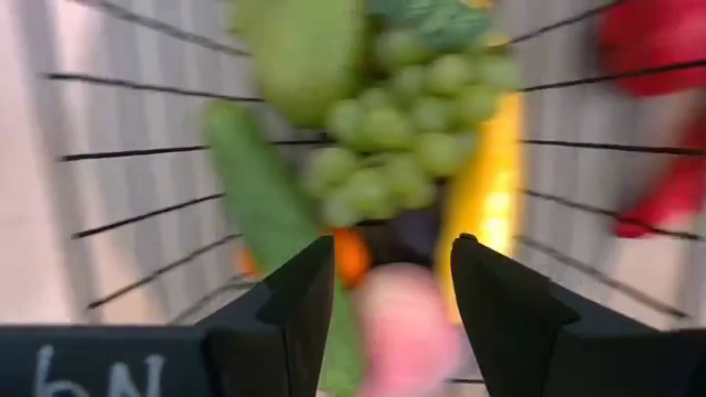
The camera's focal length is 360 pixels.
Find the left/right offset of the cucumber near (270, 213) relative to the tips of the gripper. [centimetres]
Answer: left: 5.4 centimetres
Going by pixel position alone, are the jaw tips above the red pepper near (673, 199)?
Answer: no
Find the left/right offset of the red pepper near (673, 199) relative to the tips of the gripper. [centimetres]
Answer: right: 19.3 centimetres
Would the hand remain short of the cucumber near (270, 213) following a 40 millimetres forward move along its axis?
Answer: yes
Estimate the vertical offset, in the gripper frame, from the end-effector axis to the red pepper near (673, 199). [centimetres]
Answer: down: 2.3 centimetres
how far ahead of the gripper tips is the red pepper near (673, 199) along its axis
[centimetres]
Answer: 11.4 centimetres
